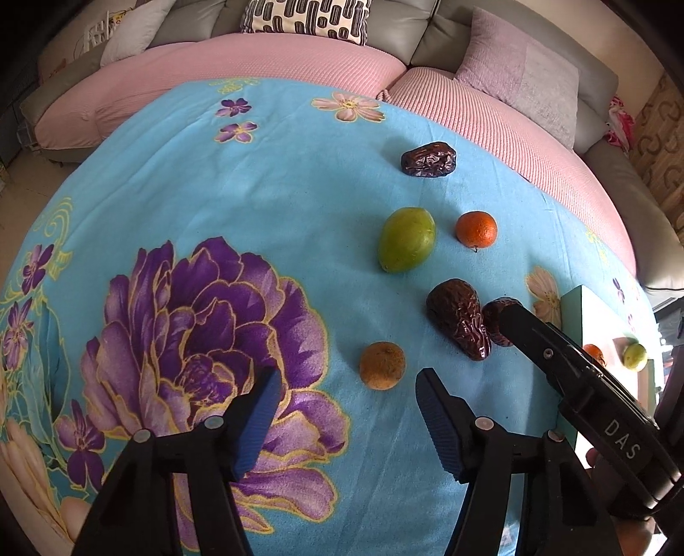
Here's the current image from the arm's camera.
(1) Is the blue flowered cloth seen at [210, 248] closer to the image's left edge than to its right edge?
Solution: Yes.
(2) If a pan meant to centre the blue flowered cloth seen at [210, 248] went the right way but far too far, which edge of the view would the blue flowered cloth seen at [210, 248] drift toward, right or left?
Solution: Right.
